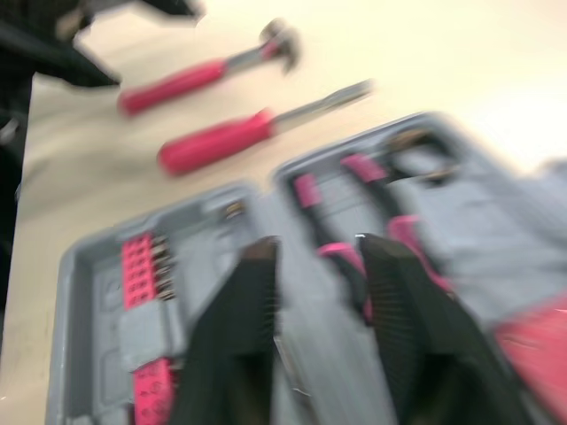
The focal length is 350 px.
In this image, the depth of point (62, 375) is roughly 0.151m.
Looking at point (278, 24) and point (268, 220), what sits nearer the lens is point (268, 220).
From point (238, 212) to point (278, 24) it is 0.279m.
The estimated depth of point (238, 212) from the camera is 0.204m.
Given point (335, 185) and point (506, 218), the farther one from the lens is point (335, 185).
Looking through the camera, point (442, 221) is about 0.175m away.
